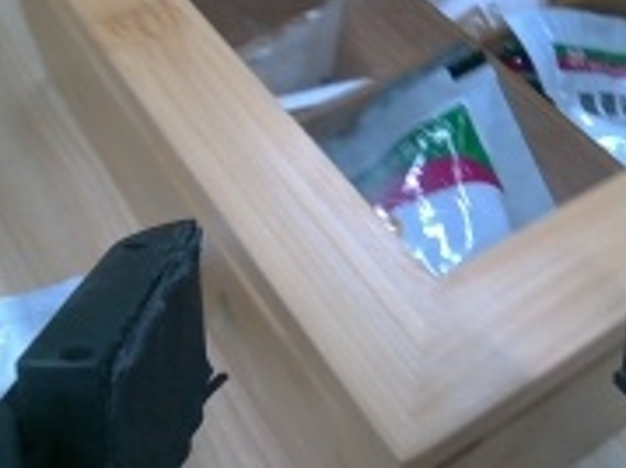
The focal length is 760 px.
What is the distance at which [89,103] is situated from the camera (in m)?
0.23

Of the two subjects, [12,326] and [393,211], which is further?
[12,326]

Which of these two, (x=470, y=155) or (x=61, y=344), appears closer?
(x=61, y=344)

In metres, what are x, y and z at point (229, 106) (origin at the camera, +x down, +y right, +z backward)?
(-0.027, -0.017, -0.159)

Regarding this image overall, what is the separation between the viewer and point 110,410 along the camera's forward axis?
68 millimetres

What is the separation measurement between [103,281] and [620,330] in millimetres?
89

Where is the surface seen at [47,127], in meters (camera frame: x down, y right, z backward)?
(-0.039, -0.096, -0.281)

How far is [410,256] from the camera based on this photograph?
0.14m

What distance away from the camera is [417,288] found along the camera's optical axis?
13.2 centimetres

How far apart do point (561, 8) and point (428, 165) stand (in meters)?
0.06

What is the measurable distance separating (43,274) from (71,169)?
4.4cm

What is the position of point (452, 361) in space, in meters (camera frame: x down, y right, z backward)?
(0.021, 0.023, -0.123)

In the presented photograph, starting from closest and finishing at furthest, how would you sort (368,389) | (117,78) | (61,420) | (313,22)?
(61,420)
(368,389)
(117,78)
(313,22)

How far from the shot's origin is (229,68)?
16.5cm

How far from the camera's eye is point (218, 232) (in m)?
0.15

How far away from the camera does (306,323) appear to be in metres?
0.13

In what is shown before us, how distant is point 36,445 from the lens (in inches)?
2.75

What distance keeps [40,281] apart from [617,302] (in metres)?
0.17

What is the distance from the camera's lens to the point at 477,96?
0.591ft

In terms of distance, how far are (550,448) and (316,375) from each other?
6.2 centimetres

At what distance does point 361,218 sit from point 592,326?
0.147 ft

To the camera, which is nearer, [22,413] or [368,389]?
[22,413]

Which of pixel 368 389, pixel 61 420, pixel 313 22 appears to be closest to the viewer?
pixel 61 420
